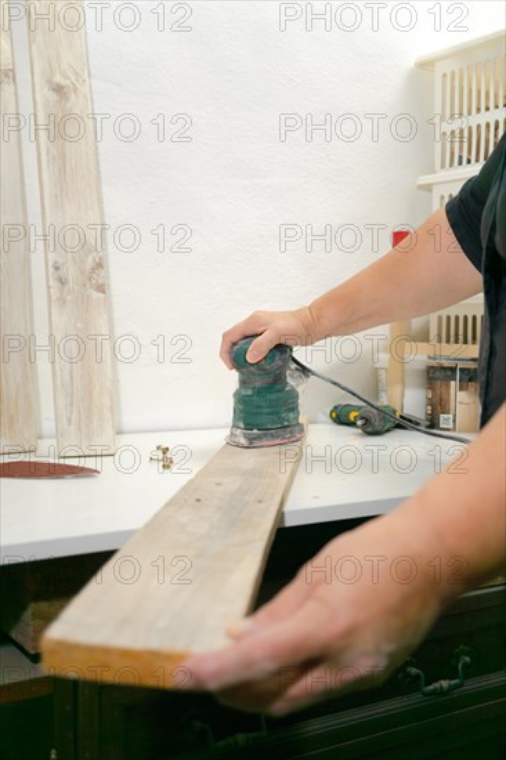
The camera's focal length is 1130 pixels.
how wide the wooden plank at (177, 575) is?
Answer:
0.111 metres
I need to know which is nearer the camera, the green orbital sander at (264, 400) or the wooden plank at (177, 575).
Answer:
the wooden plank
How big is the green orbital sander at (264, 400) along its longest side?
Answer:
0.137 metres
